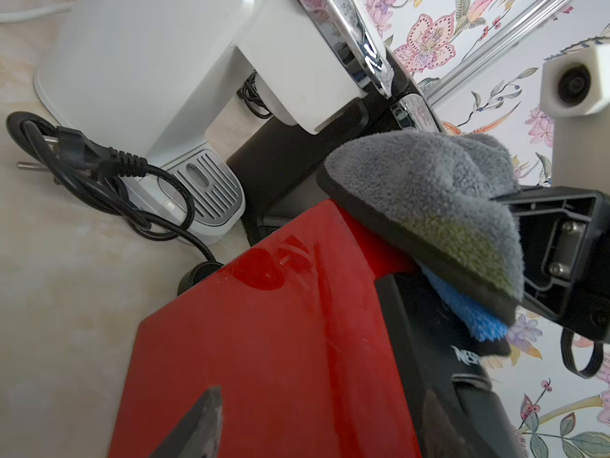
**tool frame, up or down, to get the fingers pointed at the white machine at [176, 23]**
up

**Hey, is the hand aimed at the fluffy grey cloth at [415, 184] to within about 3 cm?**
no

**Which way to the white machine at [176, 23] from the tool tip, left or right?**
left

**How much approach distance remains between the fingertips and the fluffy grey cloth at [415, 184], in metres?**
0.065

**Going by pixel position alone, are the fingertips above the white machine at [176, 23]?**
no

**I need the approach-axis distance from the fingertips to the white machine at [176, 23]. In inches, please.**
7.4

